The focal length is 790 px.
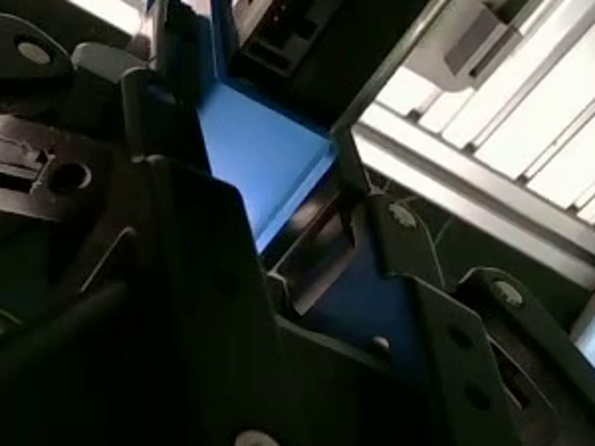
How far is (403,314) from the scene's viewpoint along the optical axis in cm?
10.6

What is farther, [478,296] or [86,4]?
[86,4]

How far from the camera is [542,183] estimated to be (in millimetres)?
486

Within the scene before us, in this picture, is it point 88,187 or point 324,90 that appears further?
point 324,90

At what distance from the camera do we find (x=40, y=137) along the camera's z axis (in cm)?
10.2

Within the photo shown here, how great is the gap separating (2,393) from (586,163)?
45.7cm

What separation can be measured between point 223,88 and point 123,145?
0.025 meters

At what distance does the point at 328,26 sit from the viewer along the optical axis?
12.6 centimetres

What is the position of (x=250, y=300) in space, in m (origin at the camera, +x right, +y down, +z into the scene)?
(-0.005, 0.008, 0.085)

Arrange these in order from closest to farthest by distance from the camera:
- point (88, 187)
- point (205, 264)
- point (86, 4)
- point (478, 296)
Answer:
1. point (205, 264)
2. point (88, 187)
3. point (478, 296)
4. point (86, 4)

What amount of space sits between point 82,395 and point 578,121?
435mm

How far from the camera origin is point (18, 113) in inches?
3.98

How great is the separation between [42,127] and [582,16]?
384 millimetres

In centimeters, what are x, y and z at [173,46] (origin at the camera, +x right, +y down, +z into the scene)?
(-2.2, -3.2, 13.7)

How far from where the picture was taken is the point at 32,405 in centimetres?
6.9

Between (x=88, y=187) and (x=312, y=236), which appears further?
(x=312, y=236)

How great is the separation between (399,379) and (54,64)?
2.43 inches

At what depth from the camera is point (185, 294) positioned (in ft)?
0.260

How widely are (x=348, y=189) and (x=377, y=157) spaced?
0.336m

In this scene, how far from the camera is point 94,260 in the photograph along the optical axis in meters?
0.096

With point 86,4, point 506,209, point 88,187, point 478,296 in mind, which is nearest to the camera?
point 88,187

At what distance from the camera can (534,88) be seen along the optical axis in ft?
1.474

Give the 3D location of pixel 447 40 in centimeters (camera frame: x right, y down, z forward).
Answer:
(7.7, -9.5, 41.6)
